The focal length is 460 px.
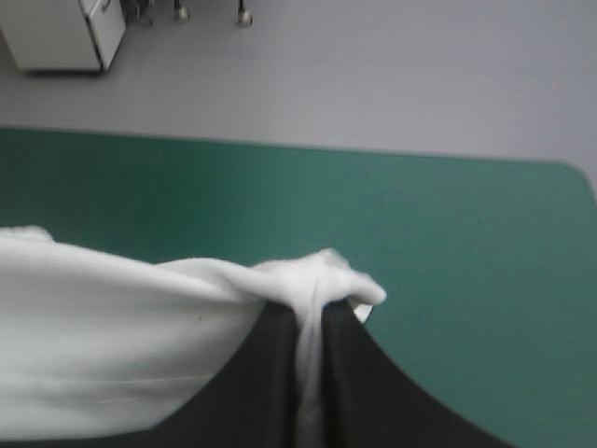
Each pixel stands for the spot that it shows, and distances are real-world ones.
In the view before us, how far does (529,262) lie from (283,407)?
1.810 feet

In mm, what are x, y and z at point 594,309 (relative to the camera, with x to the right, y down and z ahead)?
(326, 118, 511)

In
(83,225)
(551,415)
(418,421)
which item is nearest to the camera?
(418,421)

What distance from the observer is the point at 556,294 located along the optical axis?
522 mm

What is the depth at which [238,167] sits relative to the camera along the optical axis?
634 mm

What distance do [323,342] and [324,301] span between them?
0.012 metres

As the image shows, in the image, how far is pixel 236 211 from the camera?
581 mm

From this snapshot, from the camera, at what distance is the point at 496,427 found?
428 millimetres

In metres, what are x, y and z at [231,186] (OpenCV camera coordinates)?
(-0.087, -0.021, 0.610)

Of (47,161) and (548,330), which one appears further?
(47,161)

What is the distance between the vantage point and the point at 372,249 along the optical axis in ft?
1.812

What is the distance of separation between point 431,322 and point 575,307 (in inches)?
6.46

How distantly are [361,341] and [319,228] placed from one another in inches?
18.84

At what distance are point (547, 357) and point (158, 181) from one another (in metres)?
0.495

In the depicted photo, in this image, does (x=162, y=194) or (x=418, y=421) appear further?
(x=162, y=194)

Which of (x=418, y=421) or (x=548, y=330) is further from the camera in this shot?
(x=548, y=330)

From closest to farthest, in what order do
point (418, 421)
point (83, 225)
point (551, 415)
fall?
point (418, 421) < point (551, 415) < point (83, 225)

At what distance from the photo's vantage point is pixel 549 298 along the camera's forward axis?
51.9cm

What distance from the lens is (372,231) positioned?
56.9 centimetres

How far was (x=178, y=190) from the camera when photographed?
600 millimetres

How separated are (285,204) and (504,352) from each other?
0.970ft

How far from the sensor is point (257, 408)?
0.227ft

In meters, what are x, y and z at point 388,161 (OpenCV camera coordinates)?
(0.129, -0.057, 0.655)
